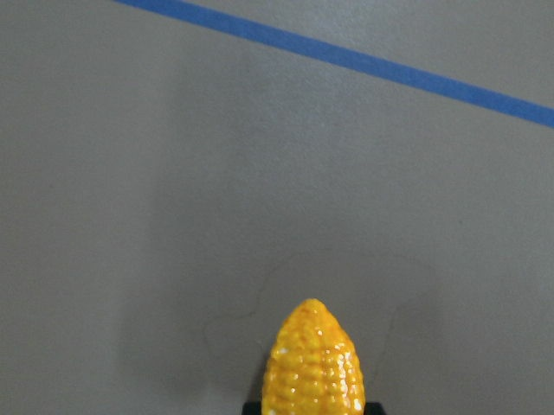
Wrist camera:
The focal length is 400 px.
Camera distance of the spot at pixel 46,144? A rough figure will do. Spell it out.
nineteen centimetres

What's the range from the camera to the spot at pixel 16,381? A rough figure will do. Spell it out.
seventeen centimetres

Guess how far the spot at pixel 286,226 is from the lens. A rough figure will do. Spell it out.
nineteen centimetres

